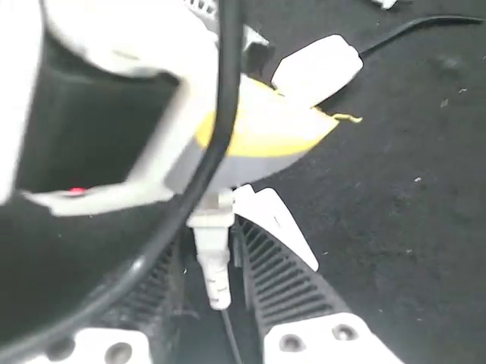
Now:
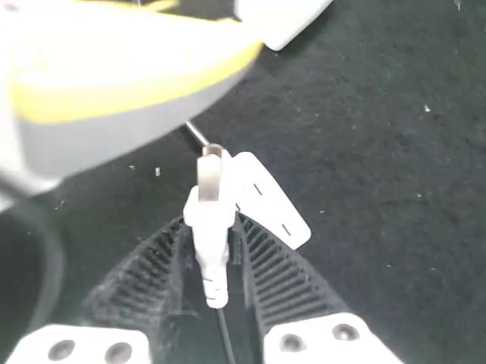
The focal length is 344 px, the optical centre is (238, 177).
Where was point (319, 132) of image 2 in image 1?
[328, 185]
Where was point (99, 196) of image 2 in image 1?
[135, 212]
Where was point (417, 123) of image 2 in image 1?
[408, 189]
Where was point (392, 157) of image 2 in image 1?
[387, 214]
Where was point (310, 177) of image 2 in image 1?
[318, 221]
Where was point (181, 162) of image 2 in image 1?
hidden
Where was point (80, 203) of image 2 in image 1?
[117, 215]
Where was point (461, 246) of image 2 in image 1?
[442, 300]
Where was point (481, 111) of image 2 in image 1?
[460, 187]
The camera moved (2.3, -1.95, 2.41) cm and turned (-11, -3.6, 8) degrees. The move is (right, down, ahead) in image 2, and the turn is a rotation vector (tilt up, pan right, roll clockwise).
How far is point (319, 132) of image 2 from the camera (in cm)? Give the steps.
Match in image 1: (328, 185)
Lens distortion: small
Without the rotation = (328, 185) rotated by (11, 3.6, -8) degrees = (349, 103)
Disparity in x = 349 − 319 = 30 px
Pixels from centre = 349 − 238 = 111 px
Depth = (focal length × move right − pixels from centre × move ahead) ÷ disparity = (344 × 2.3 − 111 × 2.41) ÷ 30 = (791.2 − 267.51) ÷ 30 = 523.69 ÷ 30 = 17.5 cm
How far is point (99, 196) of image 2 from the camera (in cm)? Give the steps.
Match in image 1: (135, 212)
Lens distortion: small
Without the rotation = (135, 212) rotated by (11, 3.6, -8) degrees = (160, 158)
Disparity in x = 160 − 99 = 61 px
Pixels from centre = 160 − 238 = -78 px
Depth = (focal length × move right − pixels from centre × move ahead) ÷ disparity = (344 × 2.3 − (-78) × 2.41) ÷ 61 = (791.2 − (-187.98)) ÷ 61 = 979.18 ÷ 61 = 16.1 cm
